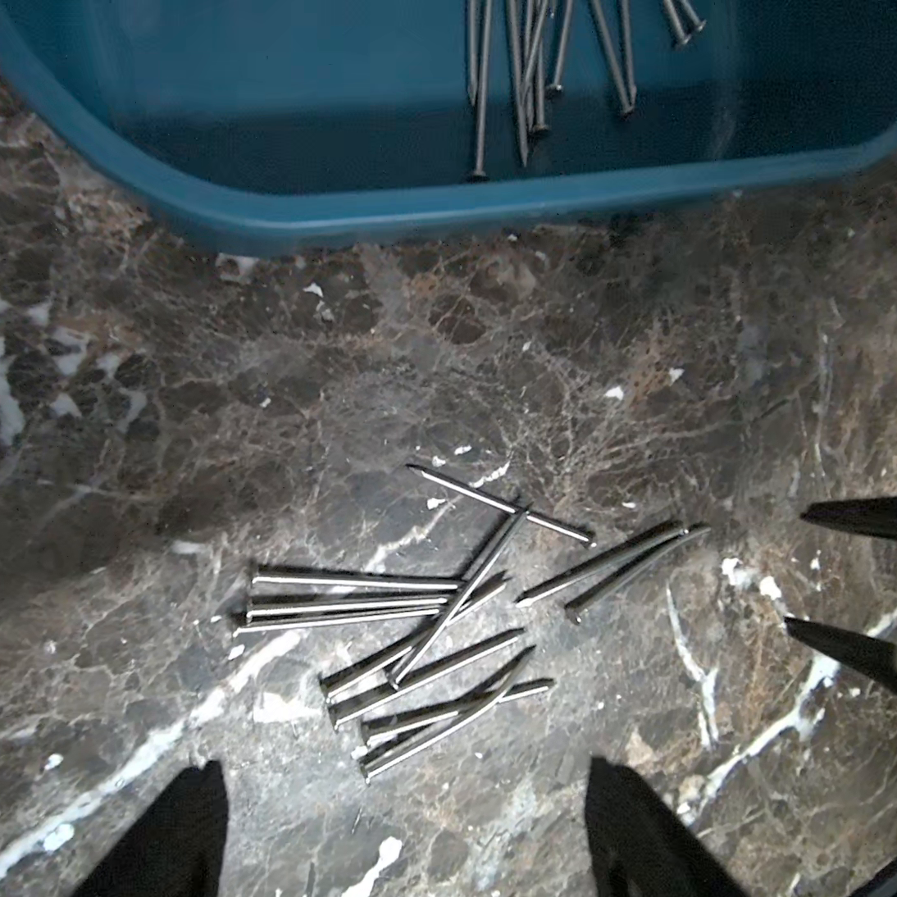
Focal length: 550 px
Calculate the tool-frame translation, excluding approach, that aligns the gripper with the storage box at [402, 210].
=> 0.1 centimeters left, 8.3 centimeters up
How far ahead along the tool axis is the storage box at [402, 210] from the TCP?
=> 5.5 centimeters
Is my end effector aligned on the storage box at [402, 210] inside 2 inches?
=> nope
